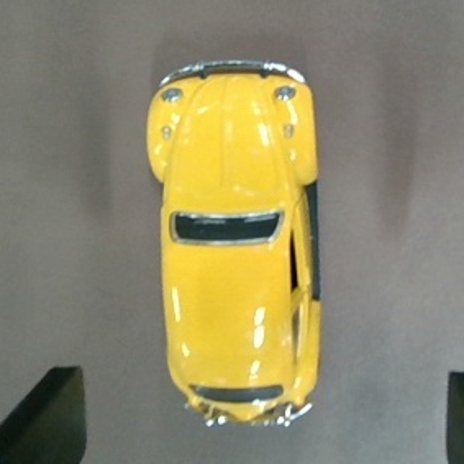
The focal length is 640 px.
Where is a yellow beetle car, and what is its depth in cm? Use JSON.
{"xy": [232, 135], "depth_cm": 16.5}
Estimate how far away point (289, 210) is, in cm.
16.6
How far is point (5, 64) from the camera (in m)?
0.184
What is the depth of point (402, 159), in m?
0.189
